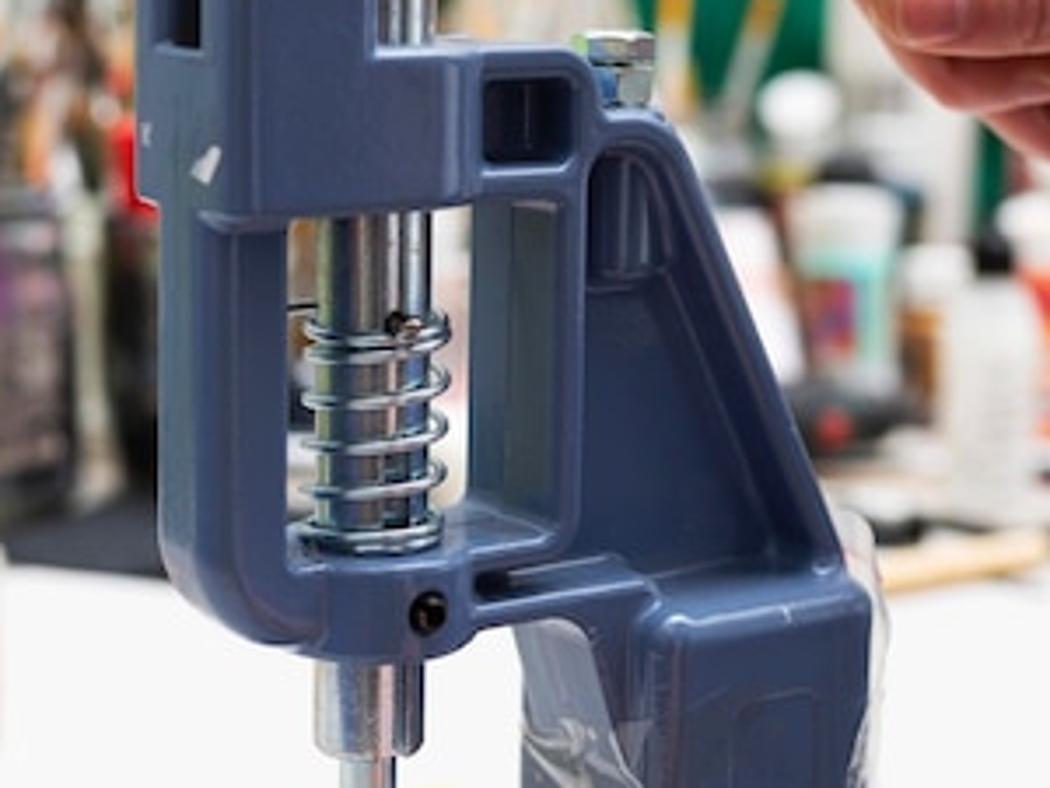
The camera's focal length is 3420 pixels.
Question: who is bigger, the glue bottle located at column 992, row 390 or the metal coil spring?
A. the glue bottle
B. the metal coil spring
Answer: A. the glue bottle

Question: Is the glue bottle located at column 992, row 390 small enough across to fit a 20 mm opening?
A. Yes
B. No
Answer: B. No

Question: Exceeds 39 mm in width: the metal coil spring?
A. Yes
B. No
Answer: B. No

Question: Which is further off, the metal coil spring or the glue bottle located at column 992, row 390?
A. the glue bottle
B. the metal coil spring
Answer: A. the glue bottle

